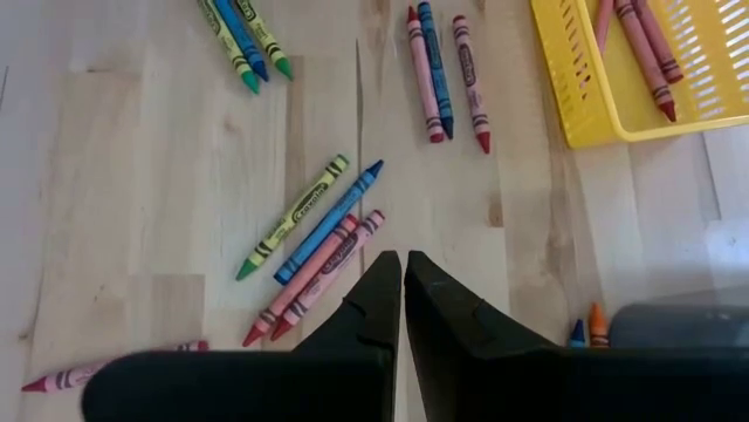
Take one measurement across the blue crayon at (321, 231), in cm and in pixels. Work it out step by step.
Physical size ≈ 9.1 cm
Edge pixels: (279, 281), (382, 161)
Size in the image = √((382 - 279)² + (281 - 161)²) = 158 px
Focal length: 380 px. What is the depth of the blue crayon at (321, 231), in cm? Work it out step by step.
Distance = focal length · physical size / size in the image = 380 · 9.1 / 158 = 21.9 cm
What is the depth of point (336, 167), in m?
0.223
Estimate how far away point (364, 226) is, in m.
0.219
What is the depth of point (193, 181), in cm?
22.2
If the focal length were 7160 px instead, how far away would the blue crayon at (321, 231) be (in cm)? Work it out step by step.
Distance = focal length · physical size / size in the image = 7160 · 9.1 / 158 = 412.4 cm
